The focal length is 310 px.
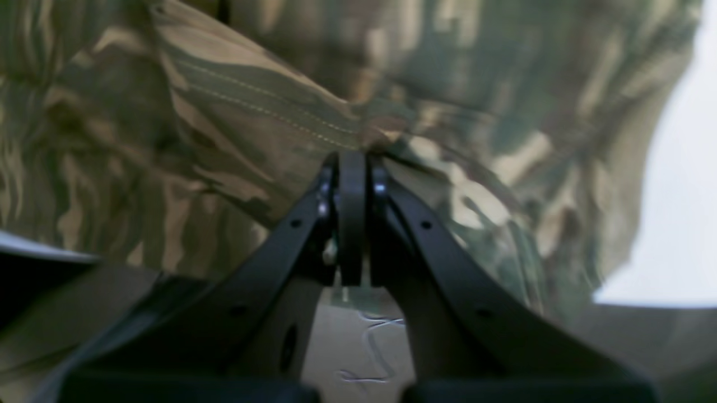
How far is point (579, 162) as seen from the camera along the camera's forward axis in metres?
0.157

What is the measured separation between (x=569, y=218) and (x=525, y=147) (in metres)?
0.048

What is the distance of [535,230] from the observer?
0.557 ft

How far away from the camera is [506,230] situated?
16.6cm

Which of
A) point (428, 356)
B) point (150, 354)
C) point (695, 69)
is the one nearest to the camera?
point (150, 354)

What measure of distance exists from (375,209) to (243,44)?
110 millimetres

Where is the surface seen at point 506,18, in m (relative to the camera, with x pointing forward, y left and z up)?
(0.134, -0.065, 0.081)

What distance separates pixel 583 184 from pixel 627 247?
0.159 feet

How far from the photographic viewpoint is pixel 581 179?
16.0 cm

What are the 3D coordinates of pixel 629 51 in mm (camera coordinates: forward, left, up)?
(135, -120, 67)

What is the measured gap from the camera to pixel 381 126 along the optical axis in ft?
0.487

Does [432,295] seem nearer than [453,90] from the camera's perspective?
Yes

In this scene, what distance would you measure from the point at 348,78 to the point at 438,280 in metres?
0.118

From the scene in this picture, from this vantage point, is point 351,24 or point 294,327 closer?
point 294,327

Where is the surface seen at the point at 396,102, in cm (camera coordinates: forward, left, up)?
(15.1, -1.8, 4.9)

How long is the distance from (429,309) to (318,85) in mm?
119

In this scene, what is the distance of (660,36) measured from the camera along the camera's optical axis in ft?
0.430

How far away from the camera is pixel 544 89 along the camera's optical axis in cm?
14.5

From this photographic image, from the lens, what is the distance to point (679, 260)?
0.174 meters

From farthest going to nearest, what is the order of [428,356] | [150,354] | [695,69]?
[695,69]
[428,356]
[150,354]

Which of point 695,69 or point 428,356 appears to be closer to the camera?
point 428,356

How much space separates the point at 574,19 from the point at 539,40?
1.6cm

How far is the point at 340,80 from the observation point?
150 millimetres
